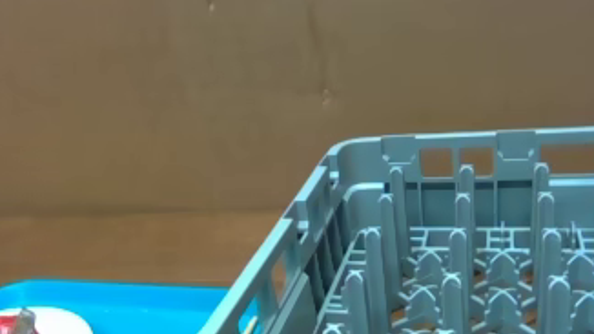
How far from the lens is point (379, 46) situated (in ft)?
1.882

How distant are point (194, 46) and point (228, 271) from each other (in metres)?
0.238

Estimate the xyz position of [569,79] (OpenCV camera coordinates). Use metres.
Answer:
(0.243, -0.077, 0.540)

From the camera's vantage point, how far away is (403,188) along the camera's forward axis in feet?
1.665

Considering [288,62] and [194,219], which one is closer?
[288,62]

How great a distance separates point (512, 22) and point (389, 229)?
227 mm

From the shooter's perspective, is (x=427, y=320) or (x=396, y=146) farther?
(x=396, y=146)

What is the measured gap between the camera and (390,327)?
1.296 ft

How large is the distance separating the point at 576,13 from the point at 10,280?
59.1cm

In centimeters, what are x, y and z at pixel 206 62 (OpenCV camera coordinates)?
(-9.3, -10.6, 62.5)

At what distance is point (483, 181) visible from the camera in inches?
19.46

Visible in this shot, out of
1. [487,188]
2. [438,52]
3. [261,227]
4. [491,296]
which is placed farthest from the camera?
[261,227]

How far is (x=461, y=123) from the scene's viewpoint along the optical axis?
0.577 m

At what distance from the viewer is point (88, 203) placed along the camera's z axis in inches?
28.87

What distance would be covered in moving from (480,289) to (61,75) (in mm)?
510

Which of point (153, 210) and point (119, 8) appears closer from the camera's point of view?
point (119, 8)

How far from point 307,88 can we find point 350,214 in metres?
0.157

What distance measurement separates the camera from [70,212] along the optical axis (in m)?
0.747

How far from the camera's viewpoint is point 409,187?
1.688 ft

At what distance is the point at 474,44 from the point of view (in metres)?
0.551

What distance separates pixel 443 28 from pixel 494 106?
87 mm

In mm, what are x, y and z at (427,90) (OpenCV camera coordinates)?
(124, -72, 576)

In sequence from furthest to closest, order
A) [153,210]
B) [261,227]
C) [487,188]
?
[153,210]
[261,227]
[487,188]
